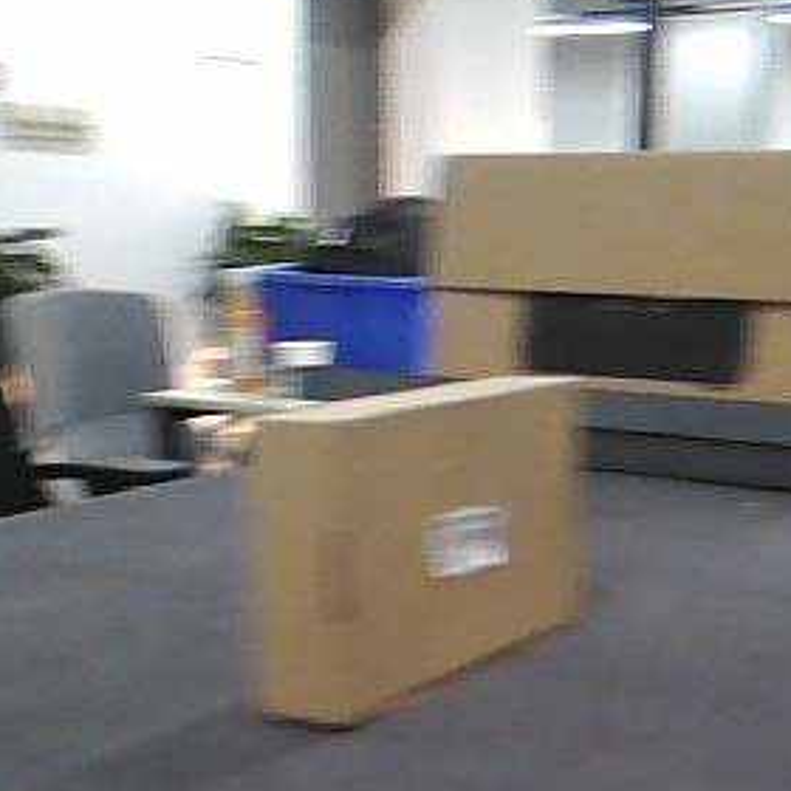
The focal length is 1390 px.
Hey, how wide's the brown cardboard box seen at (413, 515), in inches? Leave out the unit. 6
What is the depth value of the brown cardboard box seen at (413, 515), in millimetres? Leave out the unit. 663
